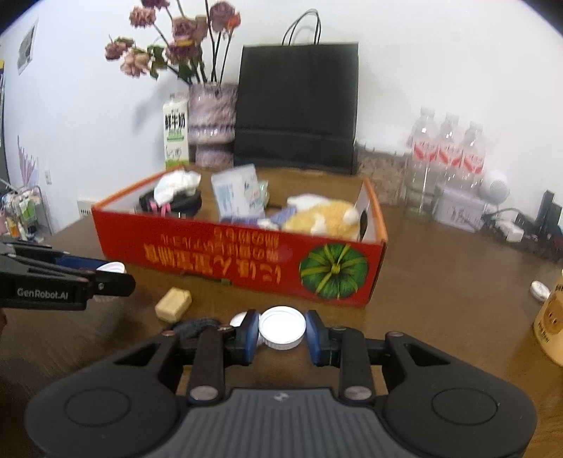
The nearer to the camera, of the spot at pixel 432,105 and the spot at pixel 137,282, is the spot at pixel 137,282.
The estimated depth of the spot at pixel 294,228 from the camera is 277 millimeters.
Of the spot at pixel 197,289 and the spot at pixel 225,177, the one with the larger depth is the spot at pixel 225,177.
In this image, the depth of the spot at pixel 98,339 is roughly 180 millimeters.
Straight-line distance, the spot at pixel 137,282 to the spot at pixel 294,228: 182 millimeters.
